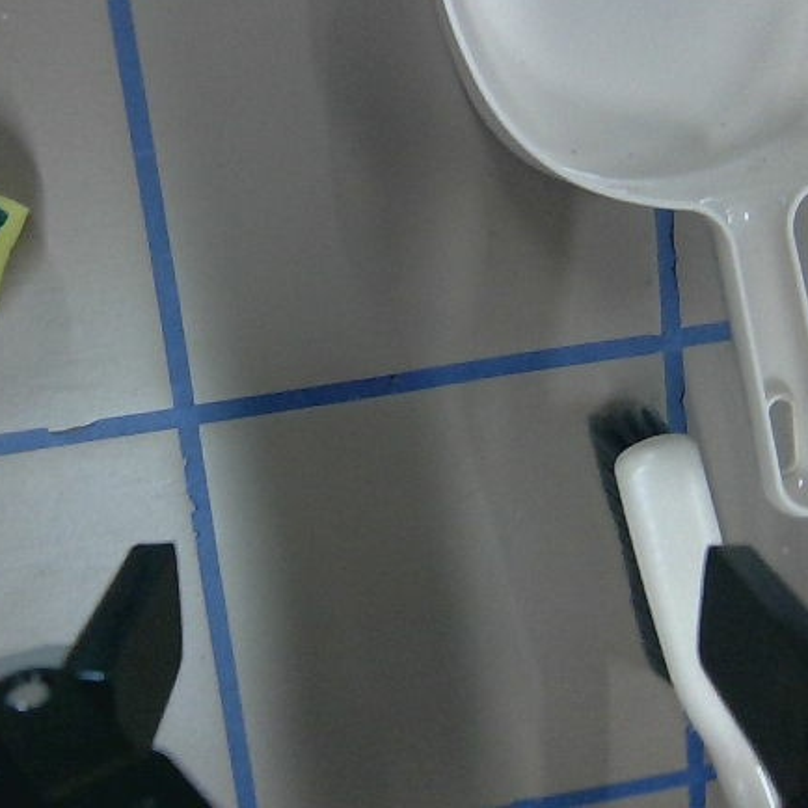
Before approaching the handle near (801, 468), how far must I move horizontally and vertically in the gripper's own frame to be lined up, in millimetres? 157 right, 46 down
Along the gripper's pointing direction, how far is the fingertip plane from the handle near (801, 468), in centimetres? 19.3
